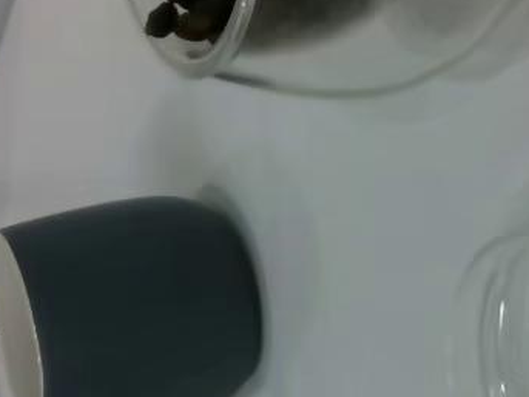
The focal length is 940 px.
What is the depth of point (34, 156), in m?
0.652
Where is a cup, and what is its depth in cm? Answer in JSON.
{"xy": [125, 301], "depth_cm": 34.7}
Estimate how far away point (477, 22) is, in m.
0.243
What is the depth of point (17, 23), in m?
0.629
